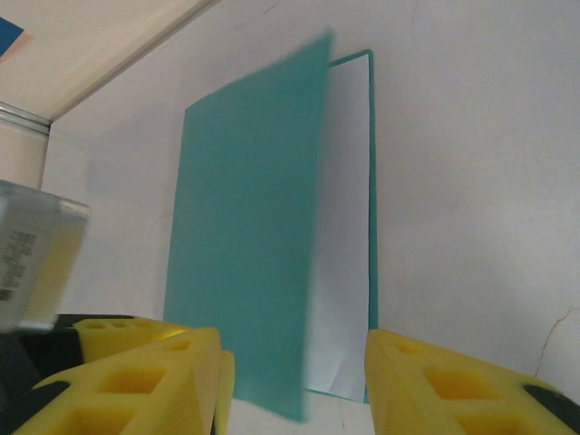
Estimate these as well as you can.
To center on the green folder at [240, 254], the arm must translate left.
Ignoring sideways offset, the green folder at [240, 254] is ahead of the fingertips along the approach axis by 24.5cm.
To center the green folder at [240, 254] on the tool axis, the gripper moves 5.3cm left and 12.8cm down.
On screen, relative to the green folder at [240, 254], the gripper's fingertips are lower.
